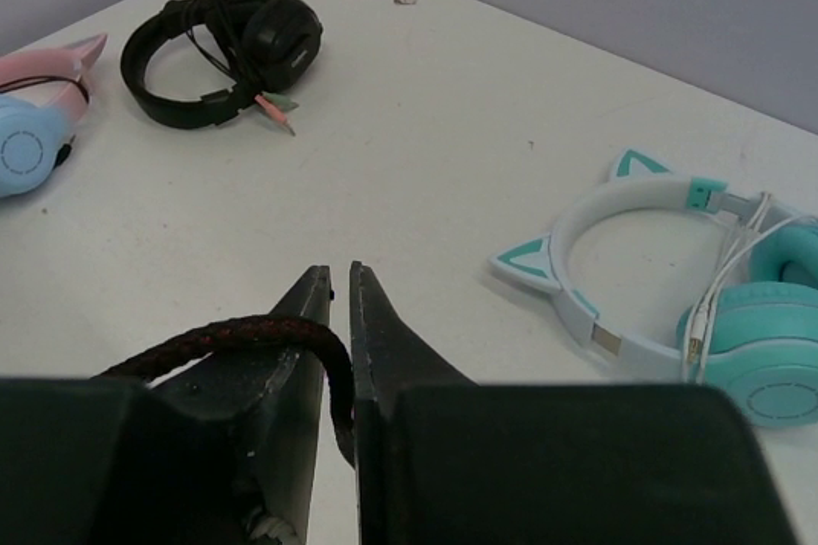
Operator: Gripper's trailing side when heading for the headphones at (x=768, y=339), camera view: left or right?
Robot: Left.
Operator: In which direction, left or right, would the headphones travel across the frame if it were brought toward the middle?
Robot: Left.
